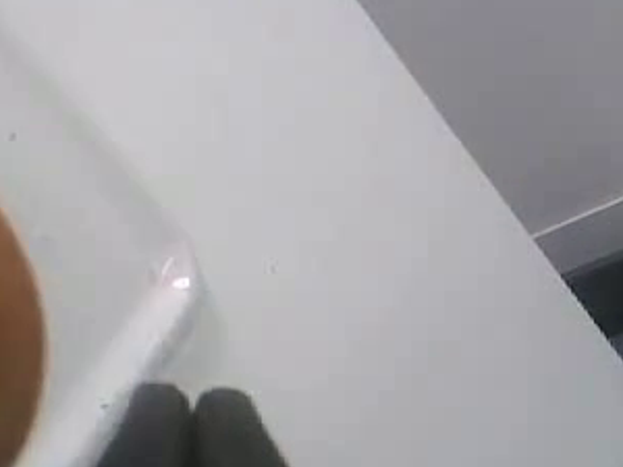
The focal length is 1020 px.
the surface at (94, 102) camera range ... 0.46 metres.
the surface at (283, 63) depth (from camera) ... 0.58 metres.
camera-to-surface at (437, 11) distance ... 1.14 metres.
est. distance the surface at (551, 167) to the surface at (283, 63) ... 0.67 metres.
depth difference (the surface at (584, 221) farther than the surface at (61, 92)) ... 0.76 metres.
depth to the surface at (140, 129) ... 0.47 metres.
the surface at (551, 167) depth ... 1.19 metres.
